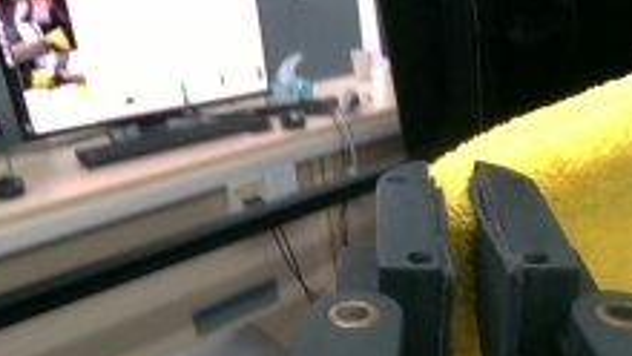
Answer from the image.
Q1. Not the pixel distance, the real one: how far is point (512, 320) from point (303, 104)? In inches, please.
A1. 65 in

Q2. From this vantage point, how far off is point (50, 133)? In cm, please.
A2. 154 cm

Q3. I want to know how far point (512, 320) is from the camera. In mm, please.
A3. 75 mm

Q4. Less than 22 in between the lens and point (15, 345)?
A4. nope

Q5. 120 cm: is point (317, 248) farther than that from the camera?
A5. yep

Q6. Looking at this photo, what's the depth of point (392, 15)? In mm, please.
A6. 1198 mm

